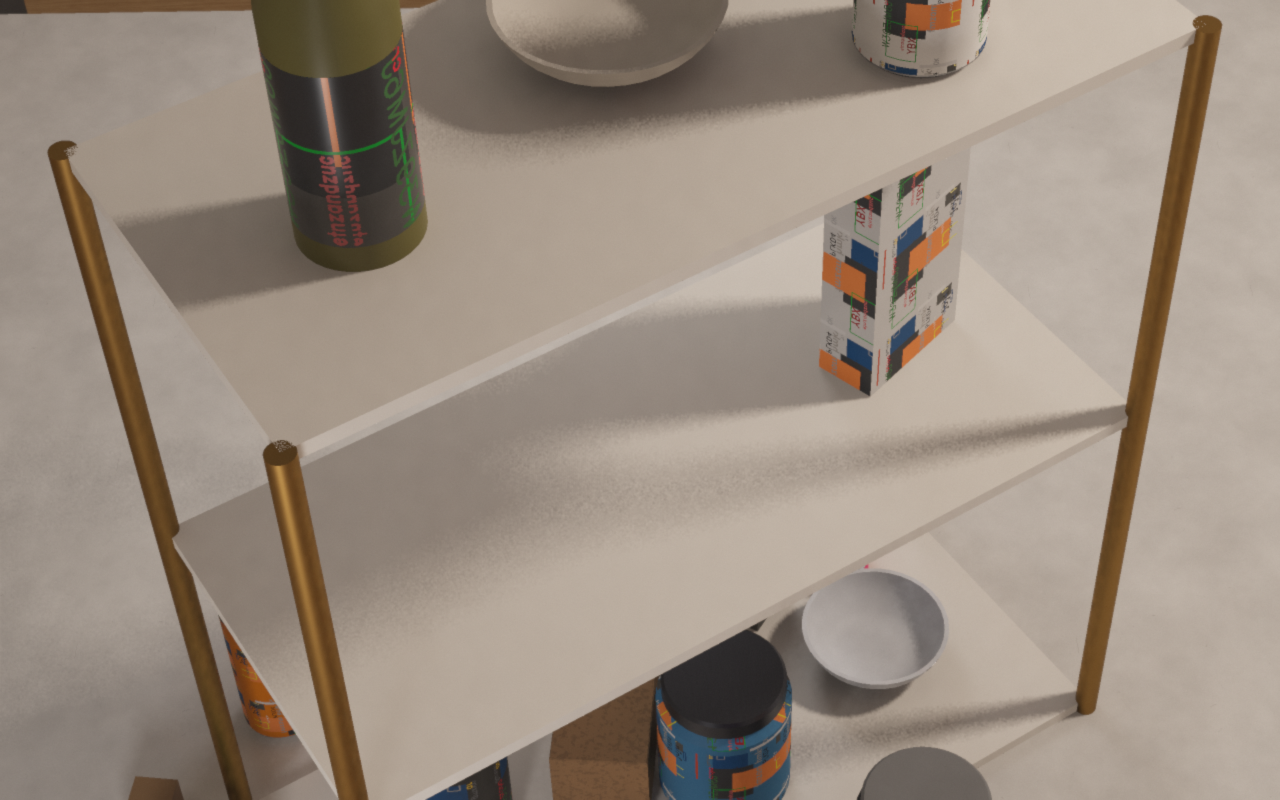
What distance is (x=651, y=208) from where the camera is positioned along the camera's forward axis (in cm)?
108.8

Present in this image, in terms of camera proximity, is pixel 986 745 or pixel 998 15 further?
pixel 986 745

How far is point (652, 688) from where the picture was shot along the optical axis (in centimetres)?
152.2

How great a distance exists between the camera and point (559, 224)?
3.553ft

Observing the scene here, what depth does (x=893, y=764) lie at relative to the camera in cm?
143.9

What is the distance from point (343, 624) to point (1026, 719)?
512 millimetres

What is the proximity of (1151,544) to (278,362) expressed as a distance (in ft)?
2.757

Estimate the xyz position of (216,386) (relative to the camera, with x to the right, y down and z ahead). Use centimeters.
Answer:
(-32.4, -1.0, 181.3)

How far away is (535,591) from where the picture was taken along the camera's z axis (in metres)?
1.296

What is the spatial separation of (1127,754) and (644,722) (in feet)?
1.061

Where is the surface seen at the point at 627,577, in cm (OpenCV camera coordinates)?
(-0.7, 9.8, 130.0)

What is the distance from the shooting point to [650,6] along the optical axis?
1.185 m

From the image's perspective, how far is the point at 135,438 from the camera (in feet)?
4.160

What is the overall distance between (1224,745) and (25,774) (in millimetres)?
794

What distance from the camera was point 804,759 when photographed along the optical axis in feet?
5.090

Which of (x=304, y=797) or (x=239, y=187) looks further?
(x=304, y=797)

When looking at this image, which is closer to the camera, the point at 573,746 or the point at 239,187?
the point at 239,187

